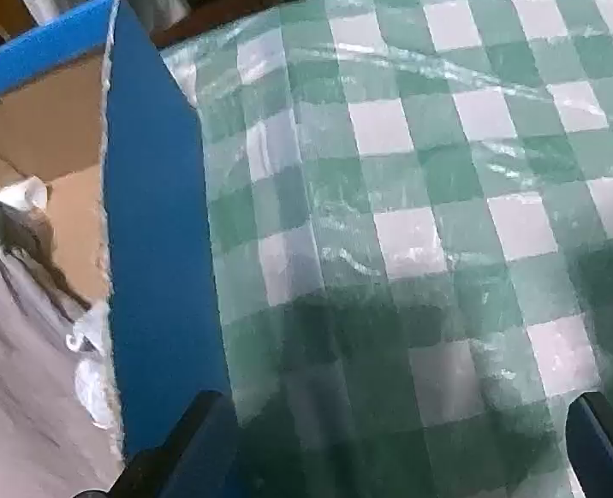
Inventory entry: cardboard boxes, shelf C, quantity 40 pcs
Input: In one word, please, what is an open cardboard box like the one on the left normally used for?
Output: Storage
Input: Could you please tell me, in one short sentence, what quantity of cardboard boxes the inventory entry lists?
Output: The entry lists a quantity of 40 pcs.
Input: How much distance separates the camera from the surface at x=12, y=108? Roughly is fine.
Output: 25 cm
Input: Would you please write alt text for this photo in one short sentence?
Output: An open blue cardboard box sits beside a green and white checked table covering, with dark gripper fingers at the bottom edge.
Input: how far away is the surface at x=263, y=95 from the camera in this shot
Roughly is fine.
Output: 29 cm
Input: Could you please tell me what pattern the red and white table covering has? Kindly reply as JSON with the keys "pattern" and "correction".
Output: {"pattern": "checked", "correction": "The table covering is green and white, not red and white."}
